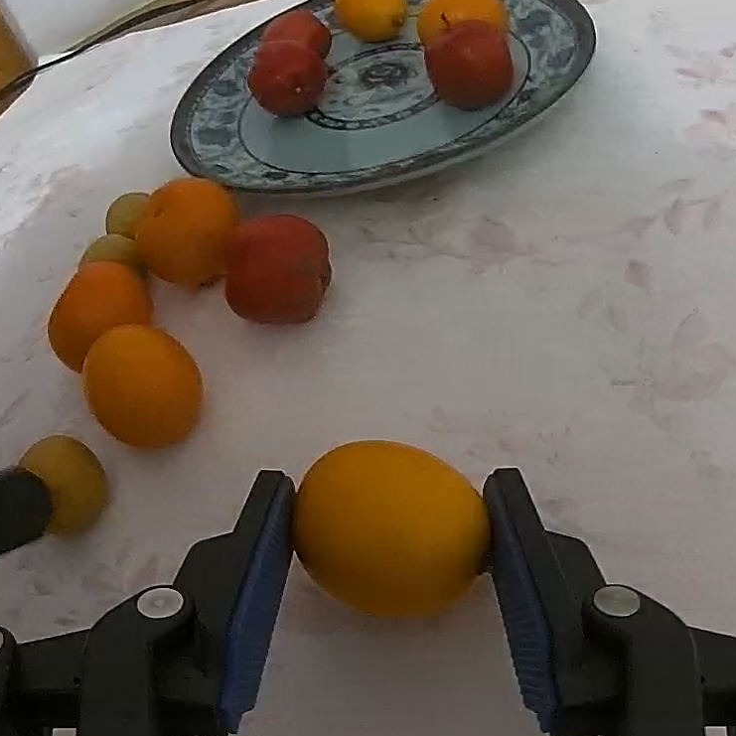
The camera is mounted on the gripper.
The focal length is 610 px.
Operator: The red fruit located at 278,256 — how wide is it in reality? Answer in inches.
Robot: roughly 1.1 in
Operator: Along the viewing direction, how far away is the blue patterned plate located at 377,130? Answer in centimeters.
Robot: roughly 21.8 cm
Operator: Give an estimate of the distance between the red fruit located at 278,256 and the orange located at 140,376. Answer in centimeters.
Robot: roughly 4.8 cm
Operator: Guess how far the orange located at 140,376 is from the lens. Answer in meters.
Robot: roughly 0.144 m
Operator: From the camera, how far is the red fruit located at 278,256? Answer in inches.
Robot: roughly 6.2 in
